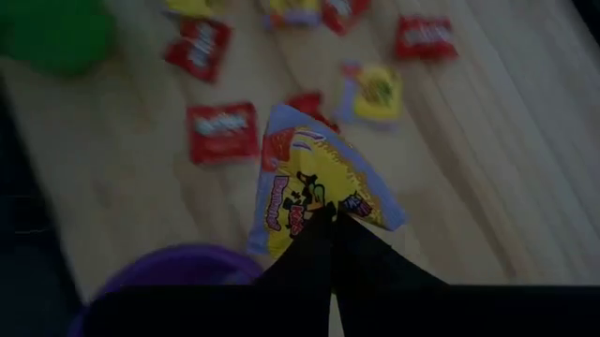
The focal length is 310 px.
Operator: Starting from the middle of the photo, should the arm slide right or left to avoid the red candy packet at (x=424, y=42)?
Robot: left
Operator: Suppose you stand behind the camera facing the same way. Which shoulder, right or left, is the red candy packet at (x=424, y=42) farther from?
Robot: left
